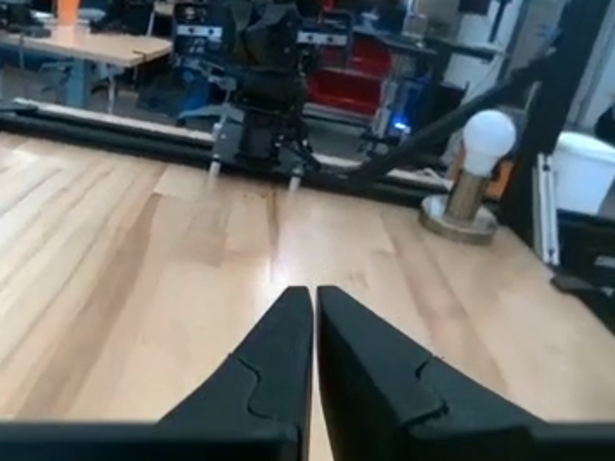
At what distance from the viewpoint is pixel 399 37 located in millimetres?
3433

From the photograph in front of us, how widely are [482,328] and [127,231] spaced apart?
1.112 feet

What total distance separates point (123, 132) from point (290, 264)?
0.38 m

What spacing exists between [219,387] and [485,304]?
1.731ft

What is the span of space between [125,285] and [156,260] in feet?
0.17

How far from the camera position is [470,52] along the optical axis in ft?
11.47

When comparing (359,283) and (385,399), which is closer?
(385,399)

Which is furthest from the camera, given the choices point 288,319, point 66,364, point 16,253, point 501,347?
point 501,347

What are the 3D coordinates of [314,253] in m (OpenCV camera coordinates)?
(0.006, 0.024, 0.576)

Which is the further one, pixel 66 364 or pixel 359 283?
pixel 359 283

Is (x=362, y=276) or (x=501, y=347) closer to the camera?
(x=501, y=347)

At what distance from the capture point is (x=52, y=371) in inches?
13.14

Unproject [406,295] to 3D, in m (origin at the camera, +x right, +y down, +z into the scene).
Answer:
(0.091, 0.061, 0.536)

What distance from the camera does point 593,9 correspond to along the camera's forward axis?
0.69 meters

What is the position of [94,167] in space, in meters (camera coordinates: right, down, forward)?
(-0.259, -0.077, 0.663)

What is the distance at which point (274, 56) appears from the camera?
54.4cm

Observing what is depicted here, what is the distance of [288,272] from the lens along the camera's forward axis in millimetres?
524

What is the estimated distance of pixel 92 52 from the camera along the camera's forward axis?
179.1 cm

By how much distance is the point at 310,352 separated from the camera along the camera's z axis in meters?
0.08

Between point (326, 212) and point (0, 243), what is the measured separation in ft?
1.21

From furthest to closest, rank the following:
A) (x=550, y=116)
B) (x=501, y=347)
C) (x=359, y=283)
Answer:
1. (x=550, y=116)
2. (x=359, y=283)
3. (x=501, y=347)

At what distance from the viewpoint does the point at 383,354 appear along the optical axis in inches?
3.04

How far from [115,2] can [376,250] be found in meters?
2.14
